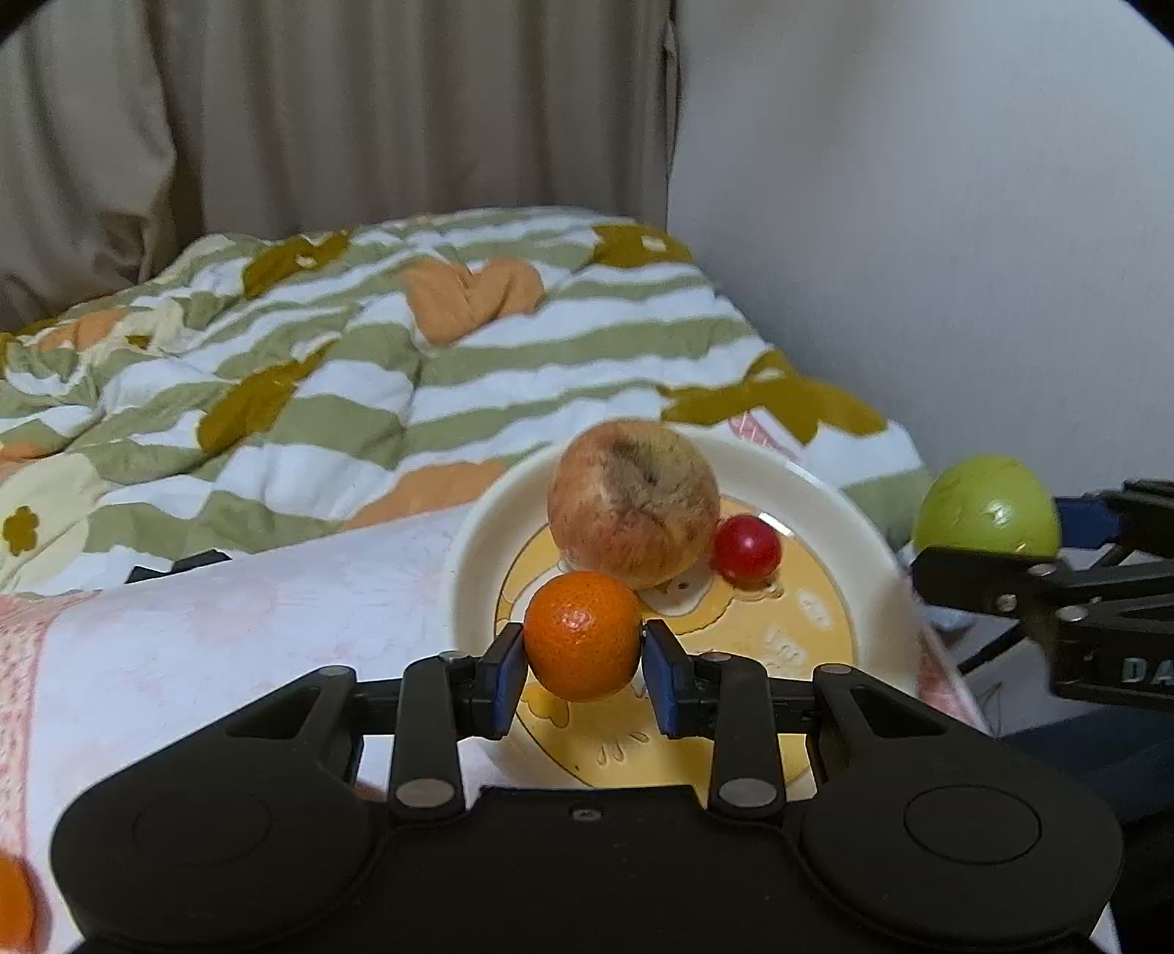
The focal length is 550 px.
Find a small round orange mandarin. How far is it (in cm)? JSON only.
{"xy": [582, 635], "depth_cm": 13.4}
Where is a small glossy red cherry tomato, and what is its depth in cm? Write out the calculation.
Position in the image: (747, 549)
Edges: (735, 589), (759, 516)
Size in the image = √((759 − 735)² + (589 − 516)²) = 77 px
True size ≈ 3.5 cm
Distance = focal length × true size ÷ size in the image = 550 × 3.5 ÷ 77 = 25.0 cm
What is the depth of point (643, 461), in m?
0.212
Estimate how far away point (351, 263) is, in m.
0.837
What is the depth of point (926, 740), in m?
0.066
